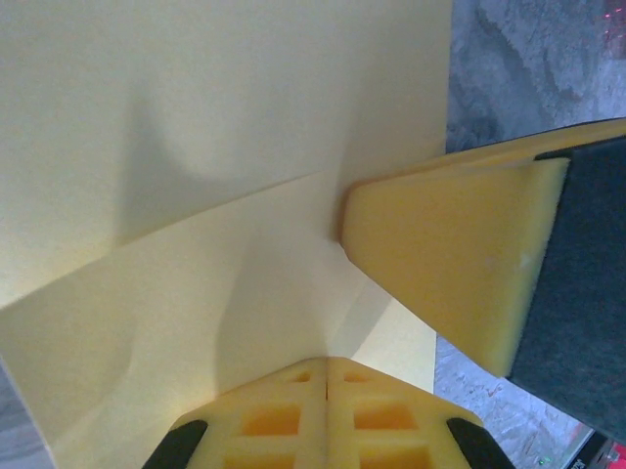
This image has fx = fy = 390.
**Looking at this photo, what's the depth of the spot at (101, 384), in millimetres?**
61 millimetres

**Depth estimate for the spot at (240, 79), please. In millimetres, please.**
62 millimetres

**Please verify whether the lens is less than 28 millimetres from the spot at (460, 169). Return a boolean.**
false

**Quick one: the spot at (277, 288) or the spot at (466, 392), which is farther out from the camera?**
the spot at (466, 392)

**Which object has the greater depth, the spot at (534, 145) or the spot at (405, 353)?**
the spot at (405, 353)

